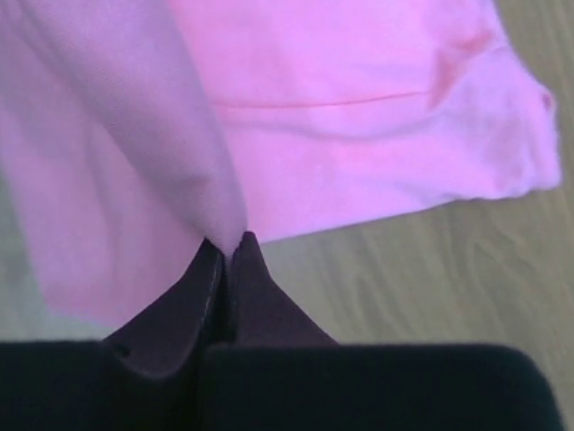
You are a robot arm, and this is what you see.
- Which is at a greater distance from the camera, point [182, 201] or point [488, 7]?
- The farther one is point [488, 7].
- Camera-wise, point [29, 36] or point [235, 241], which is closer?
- Point [235, 241], by the look of it.
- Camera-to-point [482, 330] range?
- 31.8 cm or so.
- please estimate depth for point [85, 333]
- Approximately 26.5 cm.
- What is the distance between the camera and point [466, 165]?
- 27.9 cm or so.
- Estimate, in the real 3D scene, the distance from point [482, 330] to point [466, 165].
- 9.7 cm or so.
